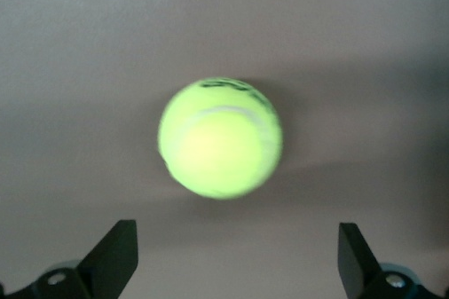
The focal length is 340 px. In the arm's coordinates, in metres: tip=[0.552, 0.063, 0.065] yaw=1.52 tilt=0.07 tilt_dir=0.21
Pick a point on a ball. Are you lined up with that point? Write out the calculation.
Ball: pixel (220, 132)
Spot straight below the gripper: (244, 174)
Gap right in the picture ~ -0.009 m
Gap up in the picture ~ 0.044 m
Picture right, in the arm's axes = (cos(yaw), sin(yaw)) = (cos(1.52), sin(1.52)) = (0.051, 0.999)
Picture up, in the arm's axes = (-sin(yaw), cos(yaw)) = (-0.999, 0.051)
Move = gap right * picture right + gap up * picture up = -0.009 * (0.051, 0.999) + 0.044 * (-0.999, 0.051) = (-0.044, -0.007) m
Goal = tip + move = (0.552, 0.063) + (-0.044, -0.007) = (0.508, 0.056) m
Distance to move = sqrt((-0.044)**2 + (-0.007)**2) = 0.045 m
Lined up (within 0.02 m)? 0.045 >= 0.02, so no
